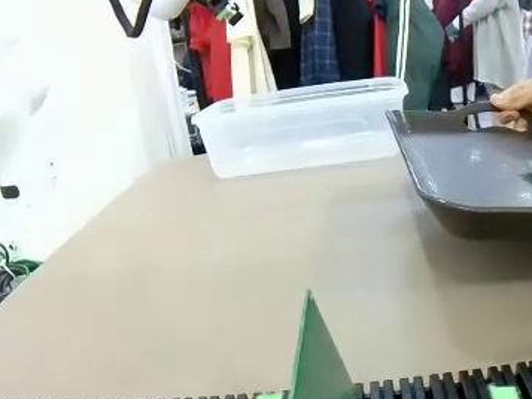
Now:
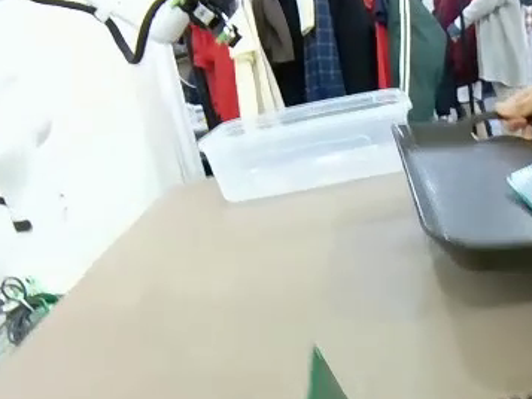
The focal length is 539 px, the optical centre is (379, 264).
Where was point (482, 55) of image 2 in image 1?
[478, 57]
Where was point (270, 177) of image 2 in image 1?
[262, 155]
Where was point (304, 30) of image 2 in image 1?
[303, 18]
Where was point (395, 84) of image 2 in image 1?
[391, 74]
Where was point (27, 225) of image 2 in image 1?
[15, 191]
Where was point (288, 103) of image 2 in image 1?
[282, 87]
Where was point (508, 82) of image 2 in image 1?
[502, 85]
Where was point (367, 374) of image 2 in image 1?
[353, 339]
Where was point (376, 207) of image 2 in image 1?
[367, 188]
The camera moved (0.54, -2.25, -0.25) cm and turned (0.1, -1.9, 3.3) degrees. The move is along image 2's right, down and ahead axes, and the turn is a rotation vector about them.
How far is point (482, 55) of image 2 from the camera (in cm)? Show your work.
Match in image 1: (478, 57)
Lens distortion: too large to triangulate
Depth by eye ≈ 305.2 cm
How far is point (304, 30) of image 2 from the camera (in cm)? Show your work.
Match in image 1: (303, 18)
Lens distortion: too large to triangulate
Depth by eye ≈ 178.0 cm
